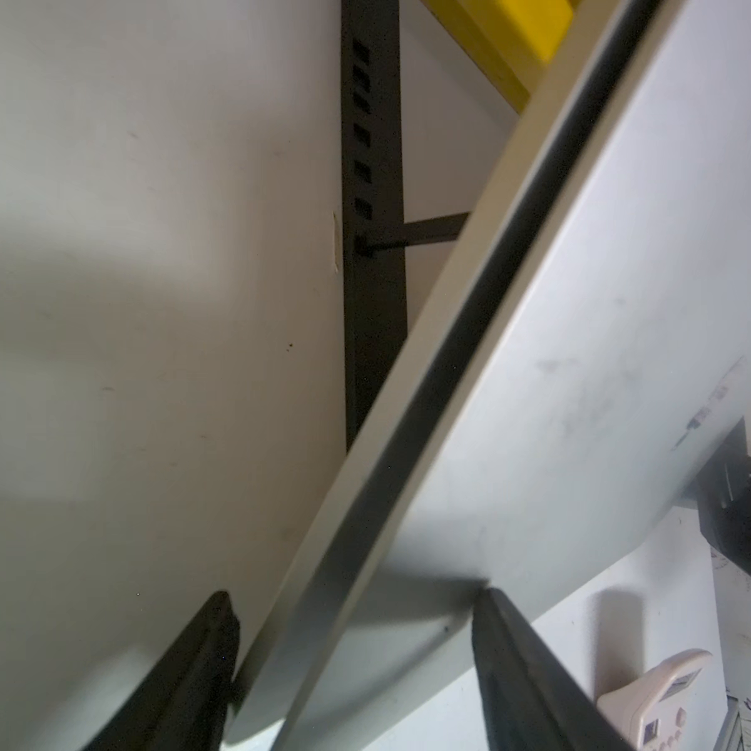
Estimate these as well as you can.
- side-to-side offset of the black stand at (373, 260) from fingertips
[cm] Use signs: + is left.
= -0.5
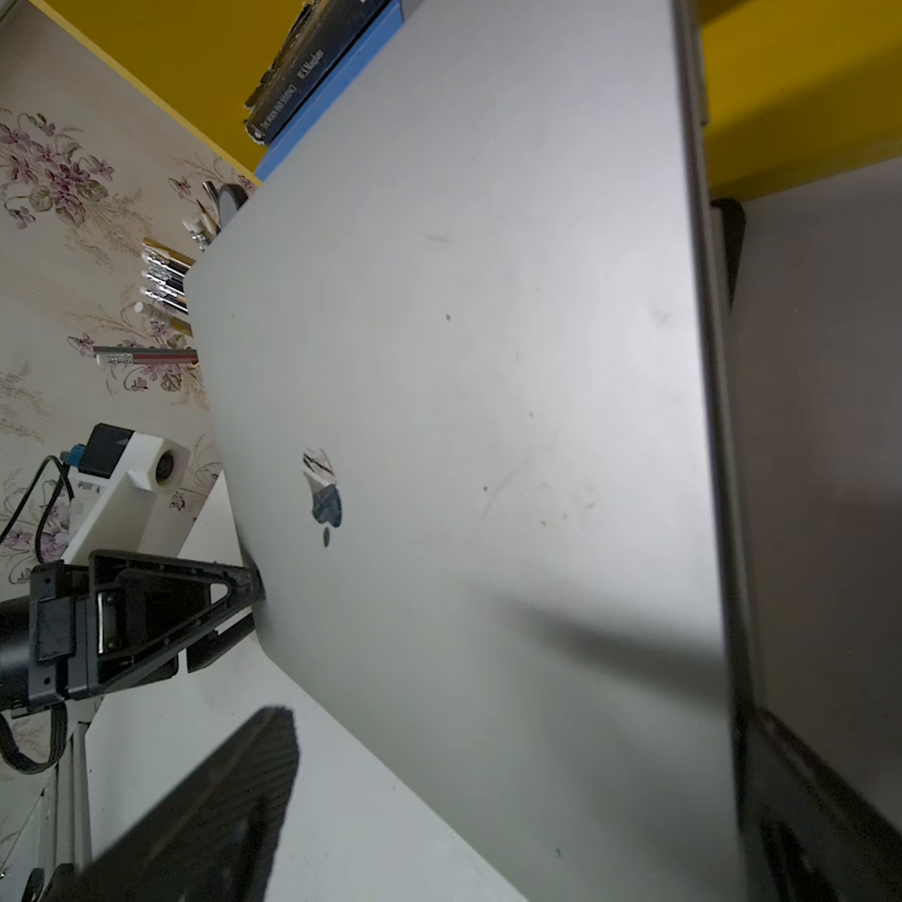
- side-to-side offset of the dark logo at (325, 496) from fingertips
[cm] Use signs: + is left.
= 6.7
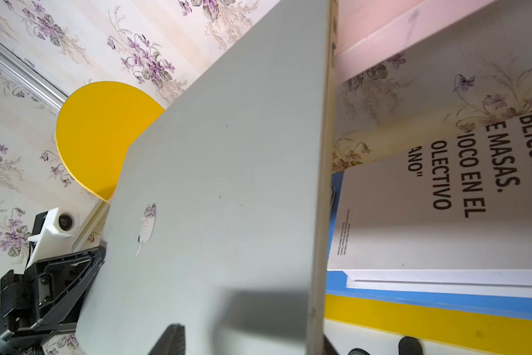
- side-to-side offset of the white book at (465, 199) from fingertips
[cm] Use signs: + is left.
= -22.0
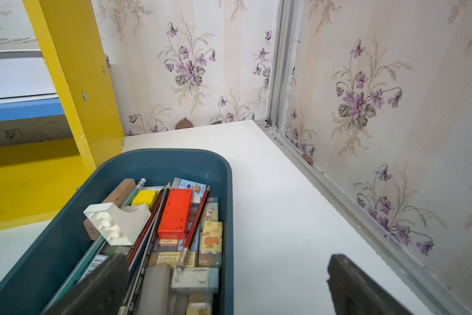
- side-to-side offset of the blue tray at (148, 158) from fingertips
[cm] Positive means left.
= 10.5
